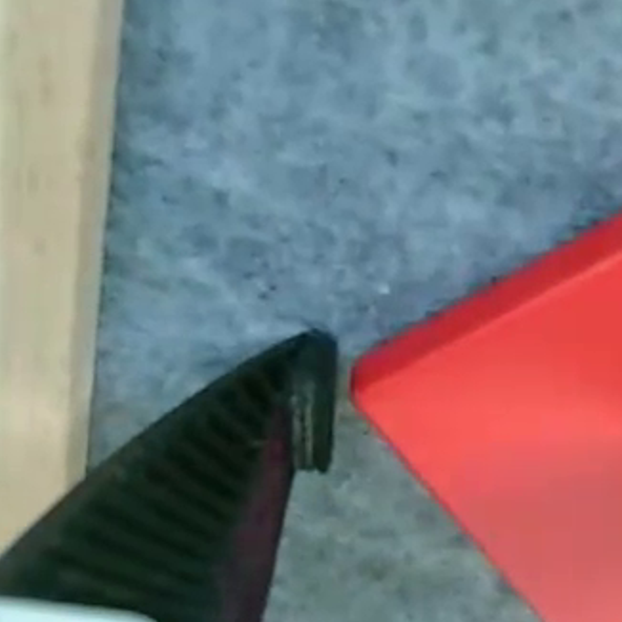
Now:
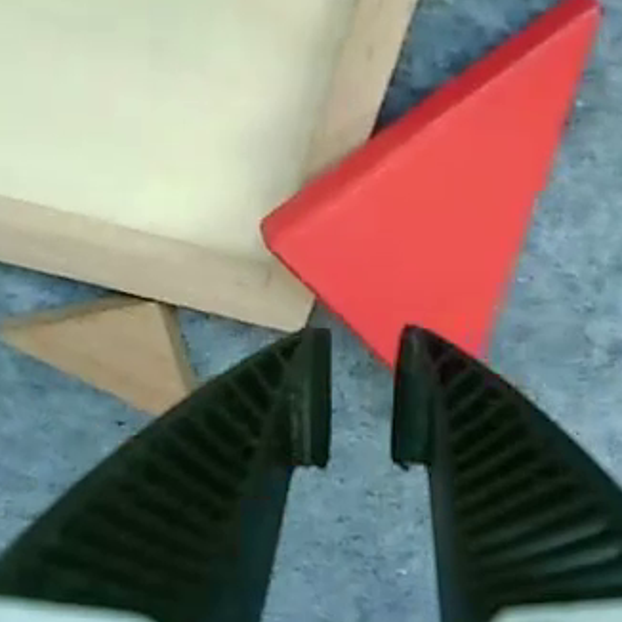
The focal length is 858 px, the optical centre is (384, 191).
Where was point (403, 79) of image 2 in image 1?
[127, 263]
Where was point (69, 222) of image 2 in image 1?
out of view
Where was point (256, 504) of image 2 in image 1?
on the gripper
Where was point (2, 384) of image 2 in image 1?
out of view
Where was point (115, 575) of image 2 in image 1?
on the gripper
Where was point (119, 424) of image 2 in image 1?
out of view
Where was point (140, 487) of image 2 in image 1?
on the gripper
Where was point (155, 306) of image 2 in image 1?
out of view
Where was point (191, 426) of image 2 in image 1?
on the gripper
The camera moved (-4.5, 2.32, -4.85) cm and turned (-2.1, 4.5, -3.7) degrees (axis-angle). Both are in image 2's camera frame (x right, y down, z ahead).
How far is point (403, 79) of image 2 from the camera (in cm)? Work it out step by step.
Same point in image 1: (127, 263)
Lens distortion: small
Without the rotation = (127, 263) rotated by (2.1, -4.5, 3.7) degrees = (49, 214)
Parallax in x = 49 − 403 = -354 px
Pixels from centre = 49 − 384 = -335 px
Depth = (focal length × move right − pixels from centre × move ahead) ÷ parallax = (858 × (-4.5) − (-335) × (-4.85)) ÷ (-354) = (-3861 − 1624.75) ÷ (-354) = -5485.75 ÷ (-354) = 15.5 cm
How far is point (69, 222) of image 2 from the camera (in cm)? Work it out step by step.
Same point in image 1: out of view, so can't triangulate
Depth by eye ≈ 16.4 cm
